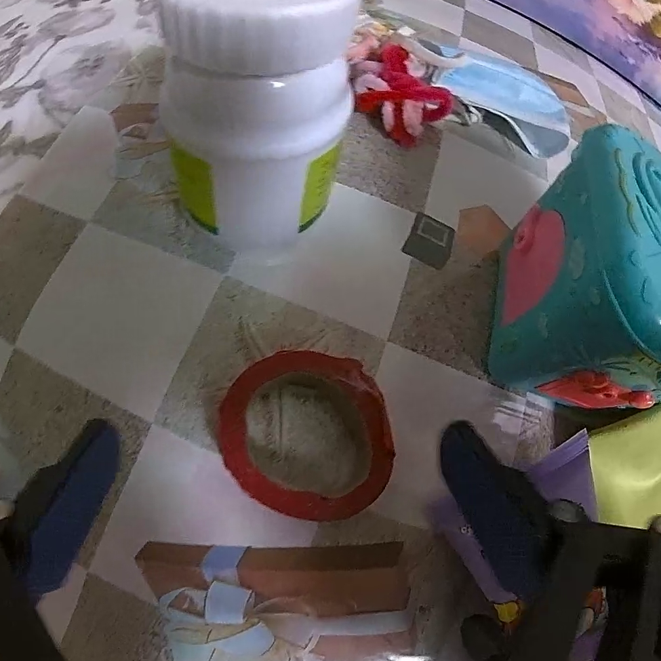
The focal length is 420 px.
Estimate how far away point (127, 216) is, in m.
0.167
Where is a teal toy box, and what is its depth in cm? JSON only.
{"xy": [618, 294], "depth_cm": 7.6}
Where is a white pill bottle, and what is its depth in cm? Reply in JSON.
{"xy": [257, 22], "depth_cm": 7.0}
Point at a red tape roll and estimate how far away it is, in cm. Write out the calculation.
Pixel: (344, 374)
Edges: (217, 435), (390, 435)
Apparent size = 390 − 217 = 173 px
Actual size ≈ 5.4 cm
Distance from the camera = focal length × actual size / apparent size = 420 × 5.4 / 173 = 13.1 cm
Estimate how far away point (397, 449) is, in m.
0.138
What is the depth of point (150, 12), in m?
0.230
